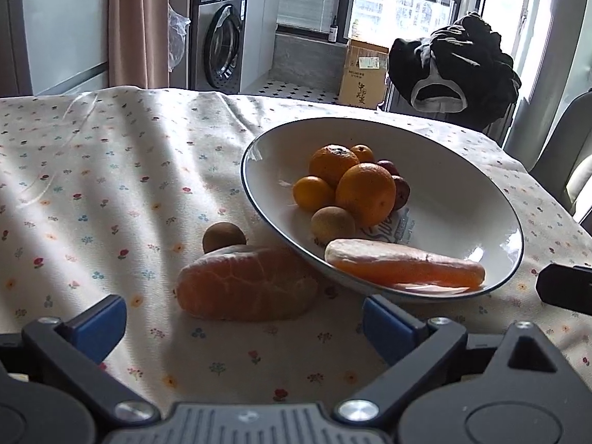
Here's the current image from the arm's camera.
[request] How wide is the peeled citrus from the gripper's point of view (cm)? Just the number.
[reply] 3.9
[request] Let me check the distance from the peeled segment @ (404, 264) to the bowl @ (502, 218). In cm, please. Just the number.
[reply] 12.9
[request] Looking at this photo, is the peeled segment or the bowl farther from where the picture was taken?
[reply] bowl
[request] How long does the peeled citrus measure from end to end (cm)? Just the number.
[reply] 7.5
